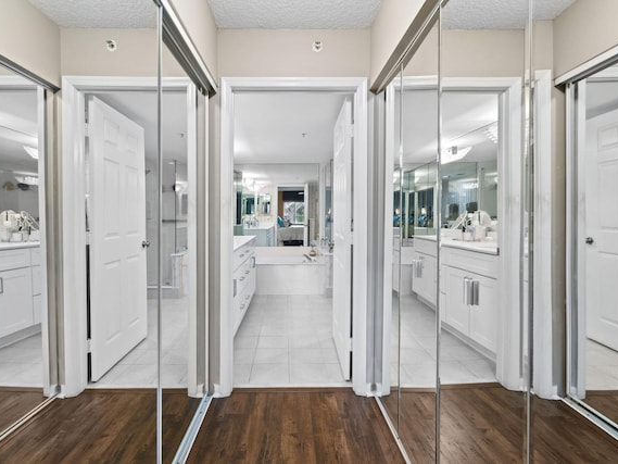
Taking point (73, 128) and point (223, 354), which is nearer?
point (73, 128)

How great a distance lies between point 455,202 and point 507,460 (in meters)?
0.72

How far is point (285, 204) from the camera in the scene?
929cm

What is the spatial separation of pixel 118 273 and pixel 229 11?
186cm

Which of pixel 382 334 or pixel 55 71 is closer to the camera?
pixel 55 71

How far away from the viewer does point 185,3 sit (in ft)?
5.71

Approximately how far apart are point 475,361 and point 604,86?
2.80 ft

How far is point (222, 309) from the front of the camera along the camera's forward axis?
2452 mm

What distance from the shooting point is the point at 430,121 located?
5.20ft

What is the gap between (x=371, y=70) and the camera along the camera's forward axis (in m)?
2.41

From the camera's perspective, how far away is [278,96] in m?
3.66

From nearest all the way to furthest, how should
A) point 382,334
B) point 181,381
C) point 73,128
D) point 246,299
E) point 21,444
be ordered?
point 21,444
point 73,128
point 181,381
point 382,334
point 246,299

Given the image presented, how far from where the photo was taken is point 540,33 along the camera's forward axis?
2.56 feet

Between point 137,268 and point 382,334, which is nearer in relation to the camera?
point 137,268

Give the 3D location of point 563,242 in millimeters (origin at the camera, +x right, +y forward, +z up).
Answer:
(462, 682, -20)

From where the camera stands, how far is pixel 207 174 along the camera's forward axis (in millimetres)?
2404

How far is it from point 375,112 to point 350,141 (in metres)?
0.26

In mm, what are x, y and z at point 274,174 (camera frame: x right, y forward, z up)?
(-770, 8158, 1271)

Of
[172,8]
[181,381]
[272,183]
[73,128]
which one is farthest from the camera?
[272,183]

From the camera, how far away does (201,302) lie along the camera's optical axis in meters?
2.30

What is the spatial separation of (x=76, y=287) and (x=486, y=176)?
106cm

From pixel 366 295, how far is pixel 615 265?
1.98 meters

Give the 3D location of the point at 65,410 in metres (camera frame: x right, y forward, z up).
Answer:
(-0.50, 0.76, -0.37)
